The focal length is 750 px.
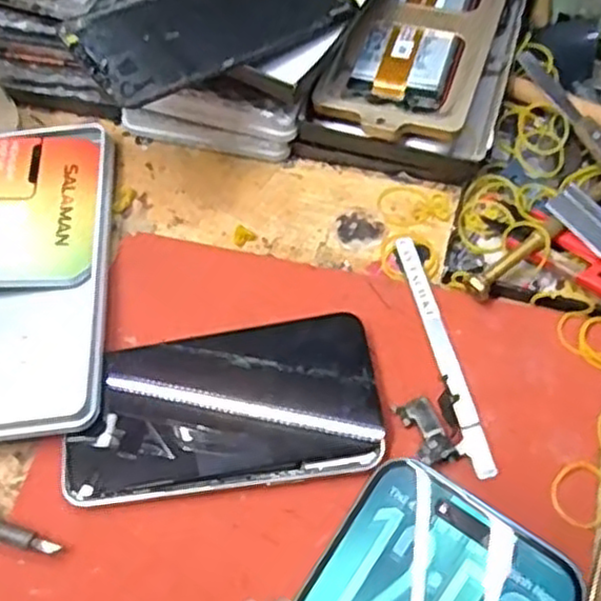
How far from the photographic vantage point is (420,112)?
0.383m

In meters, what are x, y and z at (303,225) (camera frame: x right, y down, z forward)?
(0.002, -0.040, 0.405)

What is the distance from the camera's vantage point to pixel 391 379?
14.10 inches

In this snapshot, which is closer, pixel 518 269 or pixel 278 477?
pixel 278 477

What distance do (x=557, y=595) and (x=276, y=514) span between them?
0.151m

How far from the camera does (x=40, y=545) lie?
319 mm

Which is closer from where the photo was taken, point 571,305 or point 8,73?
point 571,305

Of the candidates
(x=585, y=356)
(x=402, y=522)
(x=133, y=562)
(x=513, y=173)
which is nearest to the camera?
(x=402, y=522)

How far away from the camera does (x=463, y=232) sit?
15.49 inches

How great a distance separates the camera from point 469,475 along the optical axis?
0.334 metres

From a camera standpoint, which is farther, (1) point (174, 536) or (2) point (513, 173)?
(2) point (513, 173)

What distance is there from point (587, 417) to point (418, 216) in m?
0.135

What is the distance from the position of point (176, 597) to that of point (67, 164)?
23.5 centimetres

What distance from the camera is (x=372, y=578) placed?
0.744 ft

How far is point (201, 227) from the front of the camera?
1.341ft

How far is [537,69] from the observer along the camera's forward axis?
0.409 m

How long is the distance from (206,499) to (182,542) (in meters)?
0.021

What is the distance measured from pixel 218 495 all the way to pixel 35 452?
91 mm

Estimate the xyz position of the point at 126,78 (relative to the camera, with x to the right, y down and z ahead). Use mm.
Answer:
(-79, -101, 347)

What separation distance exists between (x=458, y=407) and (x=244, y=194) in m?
0.166

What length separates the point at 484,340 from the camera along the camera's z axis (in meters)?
0.365

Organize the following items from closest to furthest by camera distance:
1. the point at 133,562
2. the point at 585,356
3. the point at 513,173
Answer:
the point at 133,562 → the point at 585,356 → the point at 513,173

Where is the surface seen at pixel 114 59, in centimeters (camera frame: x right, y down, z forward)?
(-8.6, -11.1, 35.1)
